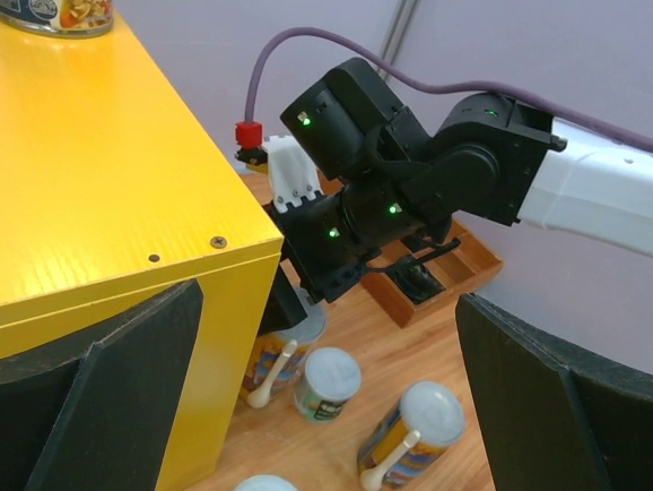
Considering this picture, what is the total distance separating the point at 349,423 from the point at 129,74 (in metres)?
0.45

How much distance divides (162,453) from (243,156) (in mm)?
291

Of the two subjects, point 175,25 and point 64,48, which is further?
point 175,25

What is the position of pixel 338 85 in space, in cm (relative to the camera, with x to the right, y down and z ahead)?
(0.8, -10.3, 28.4)

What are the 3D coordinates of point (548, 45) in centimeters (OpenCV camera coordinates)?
(34.4, -30.9, 67.3)

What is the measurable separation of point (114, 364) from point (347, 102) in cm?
23.6

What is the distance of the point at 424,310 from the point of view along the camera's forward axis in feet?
2.25

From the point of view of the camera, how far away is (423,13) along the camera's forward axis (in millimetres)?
825

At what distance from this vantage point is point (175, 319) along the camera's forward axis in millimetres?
127

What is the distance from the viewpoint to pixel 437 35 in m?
0.81

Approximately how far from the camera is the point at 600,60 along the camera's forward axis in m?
0.62

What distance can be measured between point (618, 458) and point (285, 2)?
77.7cm

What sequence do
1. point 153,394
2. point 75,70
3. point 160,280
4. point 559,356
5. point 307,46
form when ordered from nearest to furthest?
point 559,356 < point 153,394 < point 160,280 < point 75,70 < point 307,46

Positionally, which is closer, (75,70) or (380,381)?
(75,70)

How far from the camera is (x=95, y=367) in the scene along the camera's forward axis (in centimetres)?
8.5

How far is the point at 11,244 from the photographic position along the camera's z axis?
0.19 metres

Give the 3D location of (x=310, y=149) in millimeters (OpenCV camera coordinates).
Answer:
(-11, -67, 309)

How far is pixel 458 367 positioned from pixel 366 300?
172 mm

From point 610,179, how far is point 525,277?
597 mm

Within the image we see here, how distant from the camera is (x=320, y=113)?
0.952 feet

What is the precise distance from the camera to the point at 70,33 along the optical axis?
326 millimetres

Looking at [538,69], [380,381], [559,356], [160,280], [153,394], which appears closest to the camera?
[559,356]

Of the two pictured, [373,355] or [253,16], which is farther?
[253,16]
